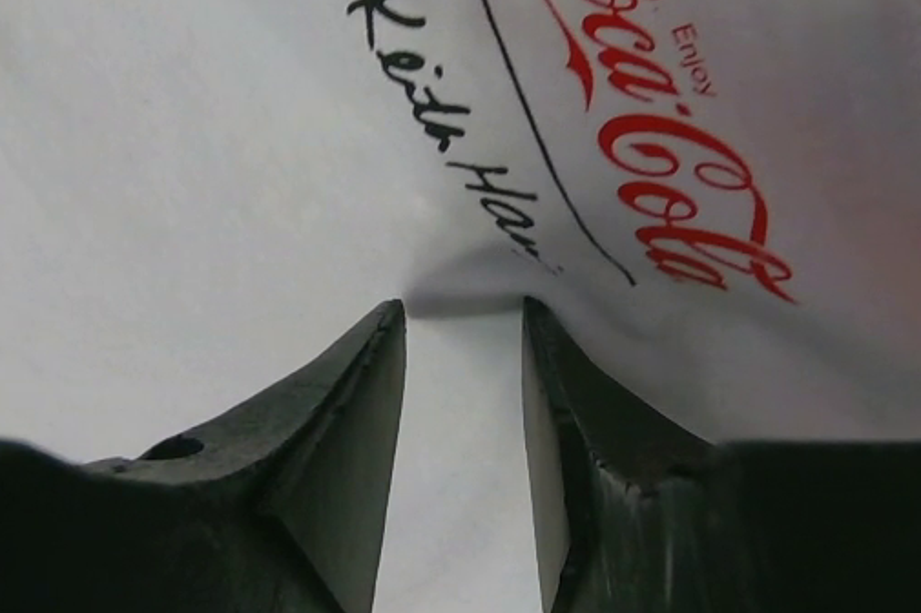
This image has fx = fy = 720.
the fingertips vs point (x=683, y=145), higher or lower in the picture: Lower.
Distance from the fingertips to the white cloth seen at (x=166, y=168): 7.9 cm.
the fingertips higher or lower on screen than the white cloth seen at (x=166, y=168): Lower.
